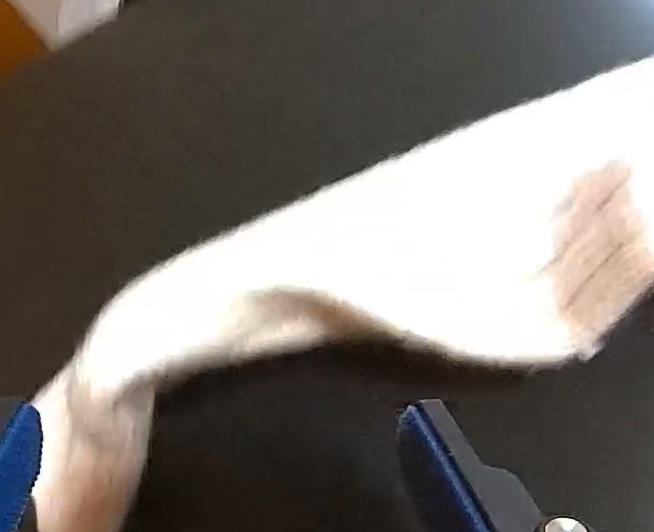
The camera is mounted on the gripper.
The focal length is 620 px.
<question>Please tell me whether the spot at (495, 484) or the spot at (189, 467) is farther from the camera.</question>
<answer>The spot at (189, 467), I'd say.</answer>
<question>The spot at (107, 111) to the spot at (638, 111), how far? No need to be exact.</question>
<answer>It's about 34 cm.</answer>
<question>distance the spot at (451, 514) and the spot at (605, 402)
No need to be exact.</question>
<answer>Estimated: 11 cm.</answer>
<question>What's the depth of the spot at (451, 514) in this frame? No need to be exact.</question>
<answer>It's roughly 9 cm from the lens.</answer>
